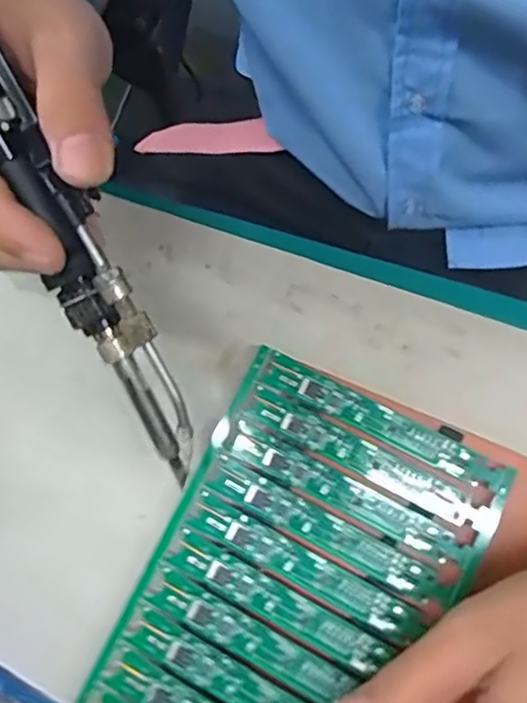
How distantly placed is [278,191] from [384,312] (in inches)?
10.23

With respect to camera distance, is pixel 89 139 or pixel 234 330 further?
pixel 234 330

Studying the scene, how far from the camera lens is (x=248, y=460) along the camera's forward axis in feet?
0.915

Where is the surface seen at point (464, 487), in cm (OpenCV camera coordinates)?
(8.4, 5.6, 26.6)

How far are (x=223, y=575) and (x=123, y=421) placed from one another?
81 mm

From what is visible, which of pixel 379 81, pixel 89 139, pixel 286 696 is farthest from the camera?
pixel 379 81

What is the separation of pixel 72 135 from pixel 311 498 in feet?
0.563

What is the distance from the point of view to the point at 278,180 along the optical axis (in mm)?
523

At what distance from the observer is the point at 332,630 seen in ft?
0.868

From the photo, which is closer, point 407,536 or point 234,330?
point 407,536

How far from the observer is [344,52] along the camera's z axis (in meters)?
0.336

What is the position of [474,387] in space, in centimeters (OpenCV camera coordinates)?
(9.4, 1.5, 27.8)

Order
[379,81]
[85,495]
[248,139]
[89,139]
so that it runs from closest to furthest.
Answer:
[89,139], [85,495], [379,81], [248,139]

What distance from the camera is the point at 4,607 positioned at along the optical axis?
0.293 meters

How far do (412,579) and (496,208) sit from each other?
272 millimetres

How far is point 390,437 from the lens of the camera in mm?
273

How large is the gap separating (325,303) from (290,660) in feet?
0.495

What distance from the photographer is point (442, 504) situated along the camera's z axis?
267 millimetres

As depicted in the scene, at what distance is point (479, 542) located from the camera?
0.863ft

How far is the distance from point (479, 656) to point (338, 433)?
3.84 inches

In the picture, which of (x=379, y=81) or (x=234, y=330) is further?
(x=379, y=81)

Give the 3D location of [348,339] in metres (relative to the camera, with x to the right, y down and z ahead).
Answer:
(0.040, -0.006, 0.295)

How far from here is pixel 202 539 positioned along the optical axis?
0.909ft
